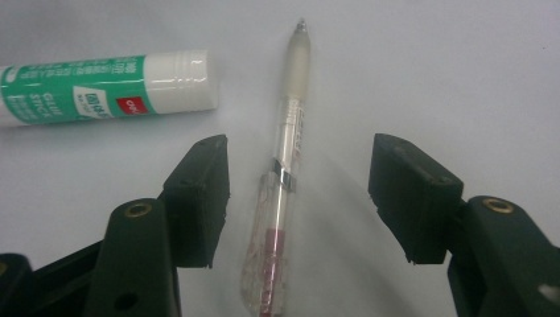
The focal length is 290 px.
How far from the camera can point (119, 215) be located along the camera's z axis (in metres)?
0.07

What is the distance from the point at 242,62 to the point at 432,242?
0.12 m

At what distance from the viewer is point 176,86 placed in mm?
113

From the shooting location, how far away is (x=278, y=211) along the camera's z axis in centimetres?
10.7

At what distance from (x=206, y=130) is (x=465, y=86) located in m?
0.12

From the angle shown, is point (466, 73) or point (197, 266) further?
point (466, 73)

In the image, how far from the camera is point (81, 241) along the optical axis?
4.30 inches

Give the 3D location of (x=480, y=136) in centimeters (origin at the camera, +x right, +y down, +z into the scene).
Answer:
(8.9, -1.0, 12.6)

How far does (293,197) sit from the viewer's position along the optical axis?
0.373 feet

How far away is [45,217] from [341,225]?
11.7 cm

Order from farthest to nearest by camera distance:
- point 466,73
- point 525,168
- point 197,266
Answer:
point 466,73
point 525,168
point 197,266

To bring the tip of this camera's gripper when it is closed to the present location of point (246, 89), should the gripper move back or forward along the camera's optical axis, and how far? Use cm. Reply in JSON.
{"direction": "forward", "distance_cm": 2.6}

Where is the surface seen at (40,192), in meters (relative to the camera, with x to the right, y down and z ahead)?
(-0.099, 0.014, 0.118)

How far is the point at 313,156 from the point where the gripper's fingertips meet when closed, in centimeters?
1.5

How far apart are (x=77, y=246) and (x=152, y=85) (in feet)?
0.22

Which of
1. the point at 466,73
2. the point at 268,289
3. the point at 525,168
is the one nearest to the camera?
the point at 268,289

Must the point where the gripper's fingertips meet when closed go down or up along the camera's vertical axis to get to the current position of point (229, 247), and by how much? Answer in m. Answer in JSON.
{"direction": "down", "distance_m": 0.025}

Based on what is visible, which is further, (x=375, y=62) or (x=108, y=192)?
(x=375, y=62)

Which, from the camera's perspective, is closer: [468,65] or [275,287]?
[275,287]

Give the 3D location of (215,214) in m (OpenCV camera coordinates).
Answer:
(-0.018, 0.016, 0.082)

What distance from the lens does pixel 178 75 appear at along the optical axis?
0.369ft

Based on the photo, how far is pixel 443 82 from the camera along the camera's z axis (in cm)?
13.8

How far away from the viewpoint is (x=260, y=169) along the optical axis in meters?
0.12

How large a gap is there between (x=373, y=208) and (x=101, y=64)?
0.12m

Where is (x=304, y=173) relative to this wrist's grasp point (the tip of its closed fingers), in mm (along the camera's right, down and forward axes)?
(2, -2, 7)

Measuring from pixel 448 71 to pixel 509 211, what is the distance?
0.10 m

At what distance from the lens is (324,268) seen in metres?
0.10
